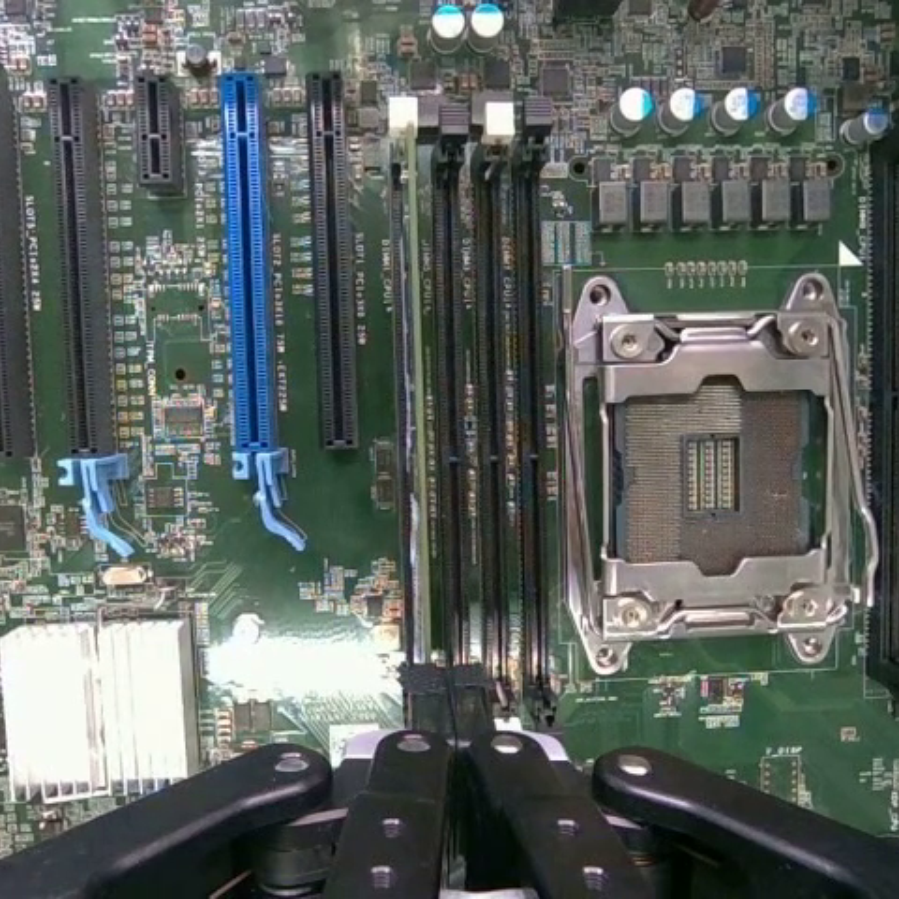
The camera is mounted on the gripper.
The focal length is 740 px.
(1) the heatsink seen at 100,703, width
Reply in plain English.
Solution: About 4.5 cm, judging by the image.
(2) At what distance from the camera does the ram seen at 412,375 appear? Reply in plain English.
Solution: The camera is 18.7 cm from the ram seen at 412,375.
